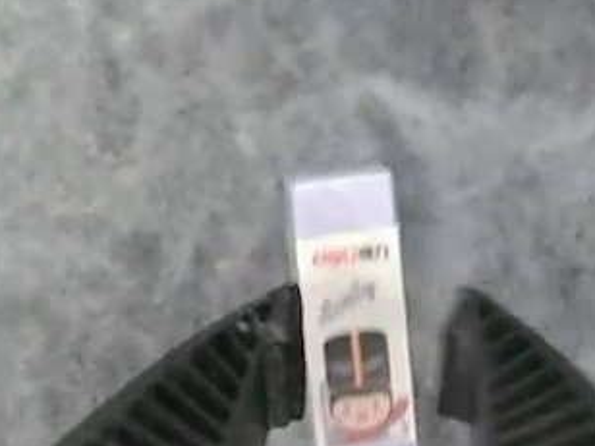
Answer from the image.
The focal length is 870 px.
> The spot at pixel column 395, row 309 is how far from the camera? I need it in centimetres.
13.1 centimetres.
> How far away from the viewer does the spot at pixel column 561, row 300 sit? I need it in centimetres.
14.4 centimetres.
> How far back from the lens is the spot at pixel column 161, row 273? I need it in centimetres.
14.7 centimetres.
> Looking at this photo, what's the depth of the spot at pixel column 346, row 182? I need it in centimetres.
13.3 centimetres.
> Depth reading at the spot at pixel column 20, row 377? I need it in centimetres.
15.2 centimetres.
